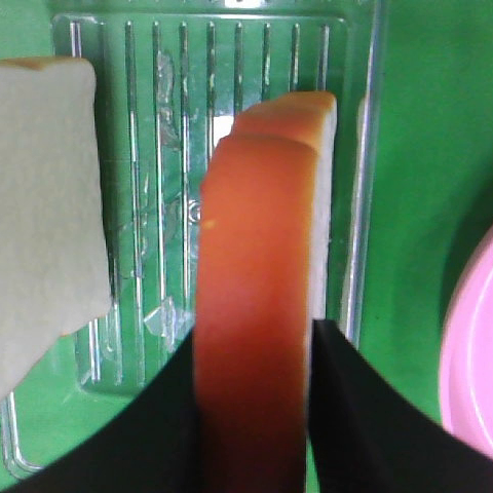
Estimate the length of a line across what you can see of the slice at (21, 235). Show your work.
Physical span ≈ 10.5 cm
Opposite edges: (21, 60), (21, 379)
Apparent span = 379 - 60 = 319 px
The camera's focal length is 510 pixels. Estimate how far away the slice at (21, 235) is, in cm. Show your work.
Distance from the camera = focal length * physical span / apparent span = 510 * 10.5 / 319 = 16.8 cm
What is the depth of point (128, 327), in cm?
23.7
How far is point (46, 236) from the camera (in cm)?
17.6
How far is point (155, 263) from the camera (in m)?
0.228
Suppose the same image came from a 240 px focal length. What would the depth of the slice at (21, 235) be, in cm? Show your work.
Distance from the camera = focal length * physical span / apparent span = 240 * 10.5 / 319 = 7.9 cm
